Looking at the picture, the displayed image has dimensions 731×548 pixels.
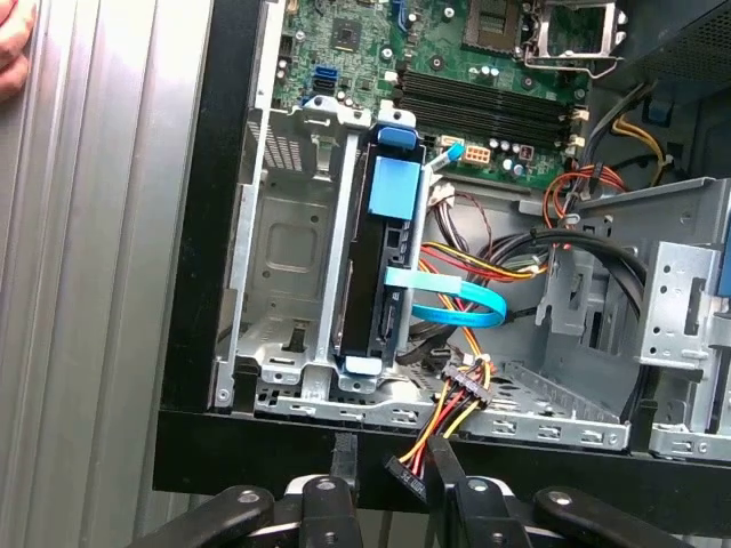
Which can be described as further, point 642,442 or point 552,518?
point 642,442

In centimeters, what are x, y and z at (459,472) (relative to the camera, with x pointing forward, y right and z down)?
(12.2, 2.6, 5.2)

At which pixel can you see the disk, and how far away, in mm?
(383, 257), 211 mm

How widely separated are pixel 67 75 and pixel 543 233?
0.369 metres

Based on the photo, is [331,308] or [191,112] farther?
[191,112]

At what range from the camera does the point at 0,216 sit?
1.096 feet

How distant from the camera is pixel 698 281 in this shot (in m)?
0.221

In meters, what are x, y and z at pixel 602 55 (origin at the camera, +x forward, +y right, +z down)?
(0.335, 0.178, -0.169)

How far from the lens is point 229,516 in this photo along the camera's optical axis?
0.093 metres

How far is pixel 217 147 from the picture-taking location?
181mm

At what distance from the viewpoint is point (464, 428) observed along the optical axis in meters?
0.204

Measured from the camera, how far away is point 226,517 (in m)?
0.093

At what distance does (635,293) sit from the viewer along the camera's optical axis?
256 mm

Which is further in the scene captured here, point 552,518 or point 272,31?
point 272,31

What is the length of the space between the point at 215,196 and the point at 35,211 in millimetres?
245

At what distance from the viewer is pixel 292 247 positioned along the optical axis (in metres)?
0.356

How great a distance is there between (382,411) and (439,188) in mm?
208

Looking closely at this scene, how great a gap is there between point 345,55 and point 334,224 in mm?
192
